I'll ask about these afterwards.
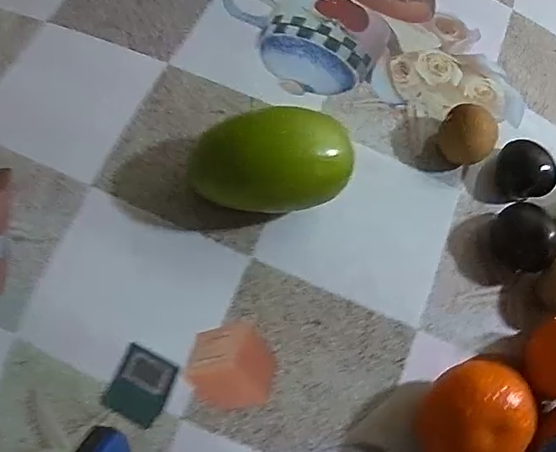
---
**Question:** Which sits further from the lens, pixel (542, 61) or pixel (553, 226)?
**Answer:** Pixel (542, 61) lies farther out.

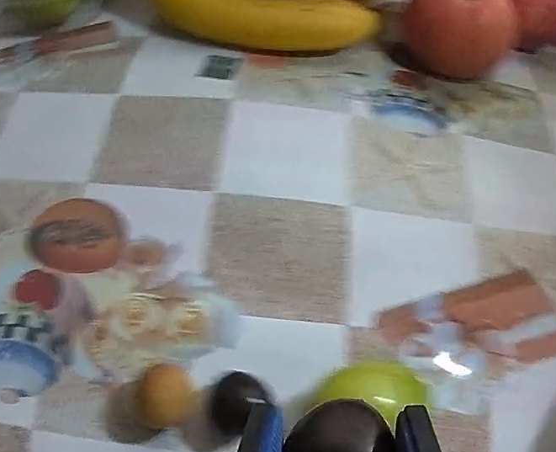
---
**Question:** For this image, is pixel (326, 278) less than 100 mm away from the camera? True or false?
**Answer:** false

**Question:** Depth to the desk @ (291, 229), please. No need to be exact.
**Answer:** Its depth is about 248 mm.

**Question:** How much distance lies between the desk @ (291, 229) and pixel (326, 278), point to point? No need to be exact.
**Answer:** Estimated: 30 mm.

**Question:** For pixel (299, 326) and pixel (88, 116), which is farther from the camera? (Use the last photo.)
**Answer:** That would be pixel (88, 116).

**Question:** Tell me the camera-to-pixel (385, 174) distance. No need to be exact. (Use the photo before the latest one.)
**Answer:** The camera is 203 mm from pixel (385, 174).

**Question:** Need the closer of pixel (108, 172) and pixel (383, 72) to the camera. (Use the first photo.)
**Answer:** Pixel (108, 172), it seems.

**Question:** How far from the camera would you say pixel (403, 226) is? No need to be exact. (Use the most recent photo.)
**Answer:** Approximately 253 mm.

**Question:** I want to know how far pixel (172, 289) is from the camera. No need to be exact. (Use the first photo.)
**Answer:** Looks like 178 mm.

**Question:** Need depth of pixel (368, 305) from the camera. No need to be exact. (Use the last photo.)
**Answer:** Depth: 230 mm.

